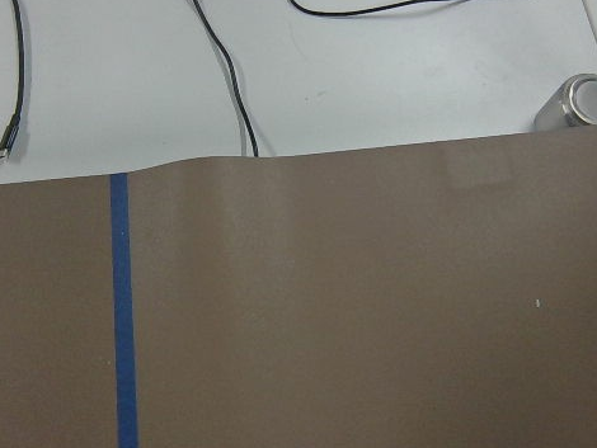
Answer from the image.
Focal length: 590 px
What is the distance between the camera and the surface at [465, 229] in inches? Digits only. 14.1
Camera-to-surface at [1, 147] range in inches? Digits only. 18.5
What's the z-distance of the surface at [252, 207] from the camera in inches? Digits only. 14.0
At what distance from the camera does the surface at [357, 122] appear in inches? Digits only. 19.4
Camera distance of the surface at [446, 288] in inches? Digits only. 13.6
depth of the surface at [203, 231]
In inches, please. Digits only. 13.8
Estimate, in the real 3D scene, the distance from the surface at [465, 229] to the surface at [203, 231]. In inches, please. Digits only. 6.2
Give me the range from the camera to the surface at [276, 79]. In inches, please. Digits only. 19.8
